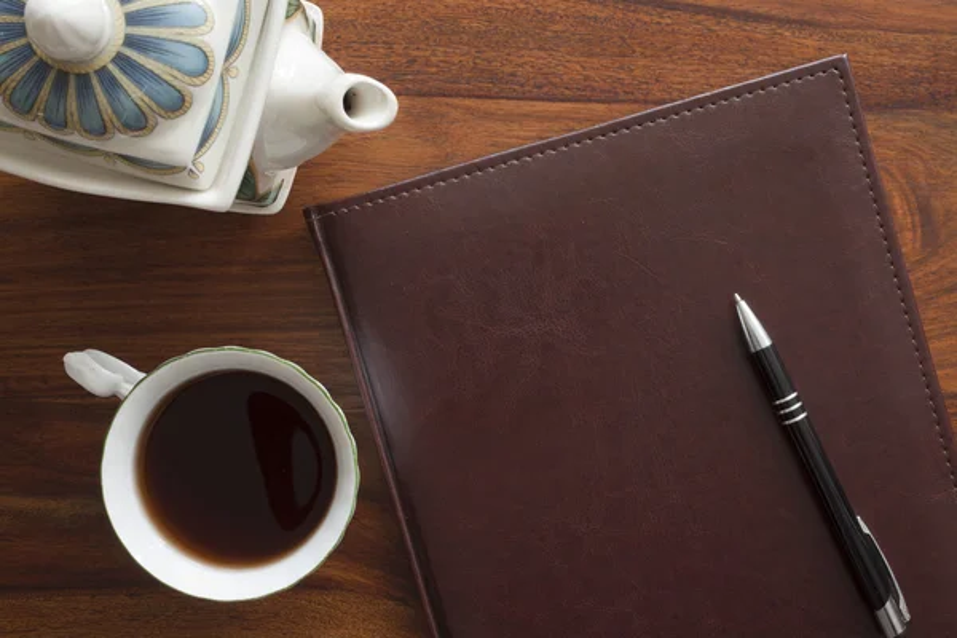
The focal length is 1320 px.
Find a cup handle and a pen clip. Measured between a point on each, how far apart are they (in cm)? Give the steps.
Cup handle: pixel (101, 374), depth ≈ 46.9 cm
Pen clip: pixel (889, 571), depth ≈ 47.0 cm
Difference in the image plane ≈ 29.0 cm
Depth difference = 47.0 − 46.9 = 0.1 cm
Total distance = √(difference in the image plane² + depth difference²) = √(29.0² + 0.1²) = 29.0 cm
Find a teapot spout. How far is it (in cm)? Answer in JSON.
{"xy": [315, 106], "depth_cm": 42.0}
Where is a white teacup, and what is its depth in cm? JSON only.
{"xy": [128, 471], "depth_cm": 47.0}
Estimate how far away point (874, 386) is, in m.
0.474
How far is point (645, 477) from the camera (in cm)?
47.3
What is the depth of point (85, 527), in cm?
51.5
